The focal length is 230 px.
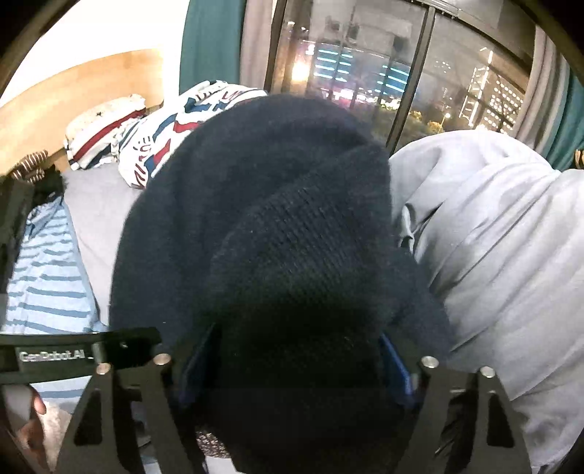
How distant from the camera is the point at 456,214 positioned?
129 millimetres

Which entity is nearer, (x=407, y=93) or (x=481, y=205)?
(x=481, y=205)

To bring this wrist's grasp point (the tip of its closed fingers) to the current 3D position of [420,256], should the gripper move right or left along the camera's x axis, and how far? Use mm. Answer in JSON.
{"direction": "right", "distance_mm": 100}

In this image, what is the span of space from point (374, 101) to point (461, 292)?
1.123m

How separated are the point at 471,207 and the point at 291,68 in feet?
4.043

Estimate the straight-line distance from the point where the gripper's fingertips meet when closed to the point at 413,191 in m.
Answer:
0.146

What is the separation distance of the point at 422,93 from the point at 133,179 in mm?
1205

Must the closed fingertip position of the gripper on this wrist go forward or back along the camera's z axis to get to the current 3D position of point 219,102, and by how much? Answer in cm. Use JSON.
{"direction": "forward", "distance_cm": 35.5}

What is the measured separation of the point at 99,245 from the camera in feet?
1.163

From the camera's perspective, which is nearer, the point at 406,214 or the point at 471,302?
the point at 471,302

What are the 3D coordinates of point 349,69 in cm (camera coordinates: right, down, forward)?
(28.1, -89.7, 80.5)

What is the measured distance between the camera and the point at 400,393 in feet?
0.201

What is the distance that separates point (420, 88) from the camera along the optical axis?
0.712 meters

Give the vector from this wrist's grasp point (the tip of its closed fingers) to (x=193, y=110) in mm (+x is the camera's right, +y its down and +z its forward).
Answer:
(-259, -409, 334)

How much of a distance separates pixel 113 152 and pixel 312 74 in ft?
3.297

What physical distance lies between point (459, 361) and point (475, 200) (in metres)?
0.117

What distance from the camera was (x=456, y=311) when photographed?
0.390 ft

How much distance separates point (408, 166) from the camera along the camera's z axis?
0.193 metres

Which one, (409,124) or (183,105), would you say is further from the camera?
(409,124)

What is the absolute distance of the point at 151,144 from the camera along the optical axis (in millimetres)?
451

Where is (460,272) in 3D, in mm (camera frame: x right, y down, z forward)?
(114, 14, 120)

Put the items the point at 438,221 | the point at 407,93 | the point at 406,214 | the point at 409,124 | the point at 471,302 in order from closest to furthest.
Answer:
1. the point at 471,302
2. the point at 438,221
3. the point at 406,214
4. the point at 407,93
5. the point at 409,124

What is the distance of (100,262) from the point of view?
328 millimetres

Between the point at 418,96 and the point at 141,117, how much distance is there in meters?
1.226

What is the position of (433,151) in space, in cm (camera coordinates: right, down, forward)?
(13.7, -9.7, 16.9)

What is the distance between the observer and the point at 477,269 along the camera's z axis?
0.109 metres

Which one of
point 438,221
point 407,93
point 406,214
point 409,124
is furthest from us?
point 409,124
